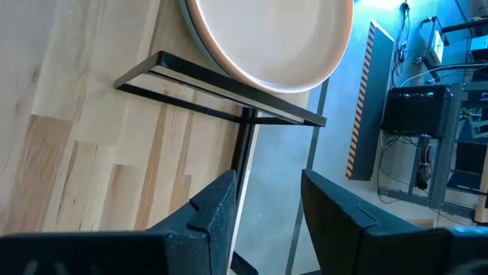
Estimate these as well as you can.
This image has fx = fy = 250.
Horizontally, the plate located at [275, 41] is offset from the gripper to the right.
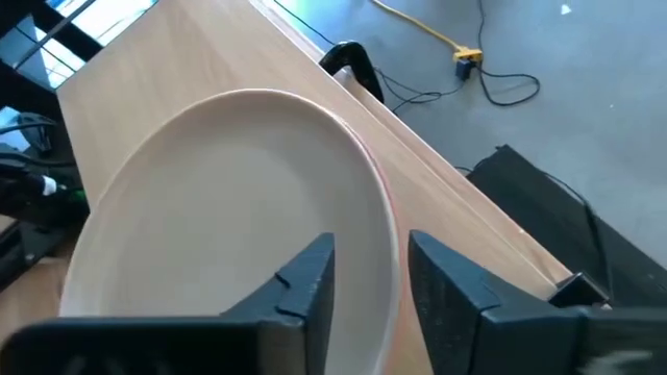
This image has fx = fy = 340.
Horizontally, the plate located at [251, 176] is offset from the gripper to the left.
